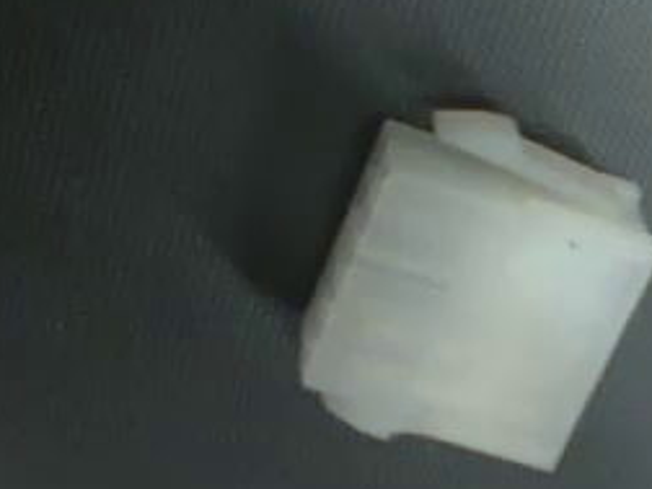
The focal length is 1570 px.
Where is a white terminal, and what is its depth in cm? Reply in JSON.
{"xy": [487, 270], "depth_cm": 13.7}
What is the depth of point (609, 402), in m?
0.157
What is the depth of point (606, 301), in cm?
14.0
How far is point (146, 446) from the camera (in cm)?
15.3
